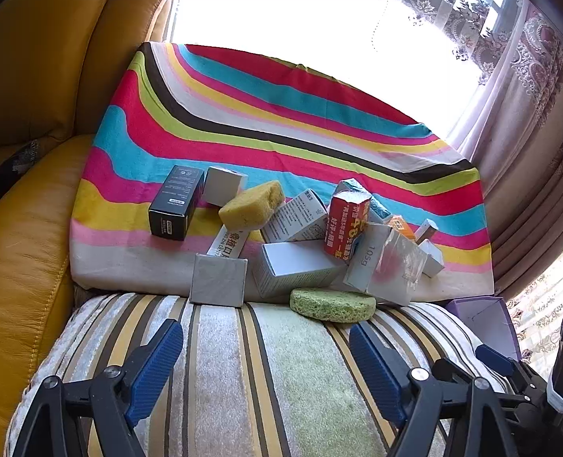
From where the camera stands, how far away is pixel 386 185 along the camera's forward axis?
513 millimetres

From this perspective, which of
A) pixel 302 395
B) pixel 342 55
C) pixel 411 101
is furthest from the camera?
pixel 411 101

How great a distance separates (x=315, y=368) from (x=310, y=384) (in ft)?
0.044

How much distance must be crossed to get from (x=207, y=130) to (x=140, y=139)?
14.7 cm

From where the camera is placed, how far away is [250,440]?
80mm

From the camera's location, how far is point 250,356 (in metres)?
0.131

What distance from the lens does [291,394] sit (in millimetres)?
110

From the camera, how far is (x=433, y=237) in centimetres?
43.9

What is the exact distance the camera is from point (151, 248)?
22.4 cm

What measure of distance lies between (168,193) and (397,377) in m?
0.243

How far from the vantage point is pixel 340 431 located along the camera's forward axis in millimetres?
90

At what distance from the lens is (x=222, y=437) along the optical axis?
0.259 feet

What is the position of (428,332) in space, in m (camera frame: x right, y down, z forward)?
(0.139, 0.092, 0.182)

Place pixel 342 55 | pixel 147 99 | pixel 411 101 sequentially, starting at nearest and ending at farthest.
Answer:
pixel 147 99, pixel 342 55, pixel 411 101

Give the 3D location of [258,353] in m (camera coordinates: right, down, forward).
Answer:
(-0.014, 0.076, 0.135)

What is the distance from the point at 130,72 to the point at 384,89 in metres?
0.723

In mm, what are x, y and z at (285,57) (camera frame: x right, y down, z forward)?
(20, -496, 579)

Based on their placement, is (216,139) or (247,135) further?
(247,135)

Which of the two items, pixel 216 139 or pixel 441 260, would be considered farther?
pixel 216 139

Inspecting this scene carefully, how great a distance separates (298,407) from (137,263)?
0.194m

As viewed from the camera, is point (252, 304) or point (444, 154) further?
point (444, 154)

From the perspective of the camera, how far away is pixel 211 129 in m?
0.430

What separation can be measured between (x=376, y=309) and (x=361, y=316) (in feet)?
0.158
